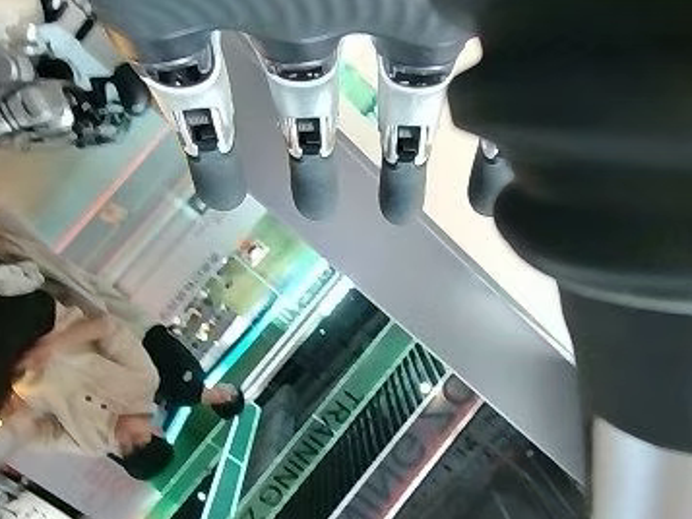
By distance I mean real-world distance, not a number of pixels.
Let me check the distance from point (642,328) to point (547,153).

2.4 cm.

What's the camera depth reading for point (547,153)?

6.5 cm.

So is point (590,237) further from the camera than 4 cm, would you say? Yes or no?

Yes.

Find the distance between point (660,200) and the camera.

6.1 cm.

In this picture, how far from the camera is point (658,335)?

7.0 cm.

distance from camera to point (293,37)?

9.8 cm.

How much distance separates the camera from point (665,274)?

6.2 cm.

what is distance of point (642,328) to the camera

7.0 cm.

